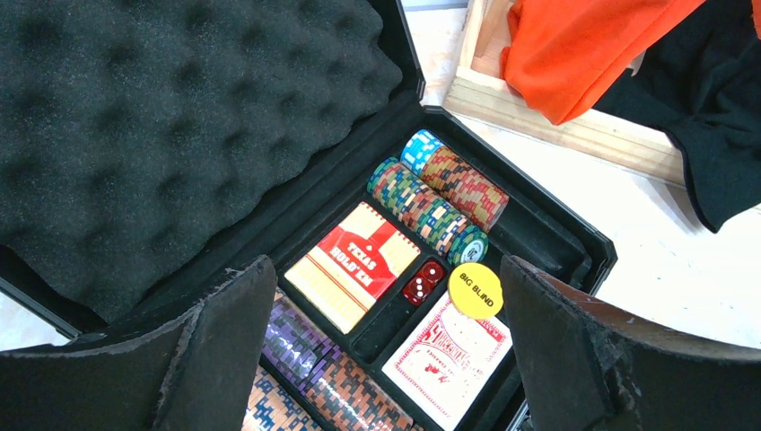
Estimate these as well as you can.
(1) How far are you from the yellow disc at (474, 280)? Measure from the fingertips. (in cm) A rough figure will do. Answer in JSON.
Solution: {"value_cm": 19}
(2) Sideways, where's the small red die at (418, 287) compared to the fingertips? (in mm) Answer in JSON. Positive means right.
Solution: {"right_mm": 25}
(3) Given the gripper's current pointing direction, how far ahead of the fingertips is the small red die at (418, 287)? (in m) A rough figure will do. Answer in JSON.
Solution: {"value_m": 0.08}
